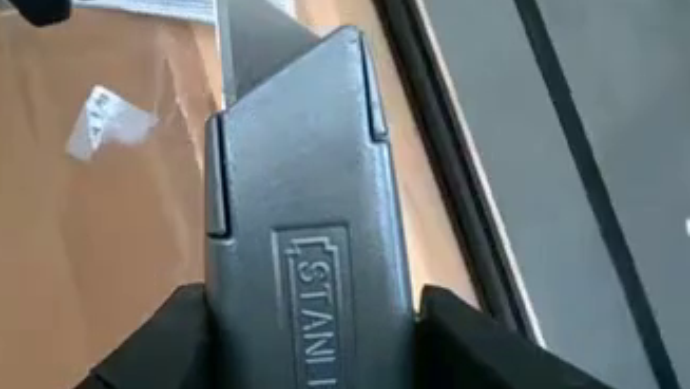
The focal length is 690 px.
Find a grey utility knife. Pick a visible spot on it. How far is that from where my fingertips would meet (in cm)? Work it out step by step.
Where the fingertips would meet: at (318, 315), depth ≈ 10.9 cm
Grey utility knife: at (309, 278), depth ≈ 9.1 cm
Forward = object depth − fingertip depth = 9.1 − 10.9 = -1.8 cm
Right of the fingertips ≈ -0.3 cm
Down from the fingertips ≈ -0.8 cm
Total distance = √(forward² + right² + down²) = √((-1.8)² + (-0.3)² + (-0.8)²) = 2.0 cm
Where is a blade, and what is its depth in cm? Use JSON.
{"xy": [262, 36], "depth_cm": 10.6}
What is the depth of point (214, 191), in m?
0.094
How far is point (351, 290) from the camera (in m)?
0.090
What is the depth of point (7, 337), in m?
0.251
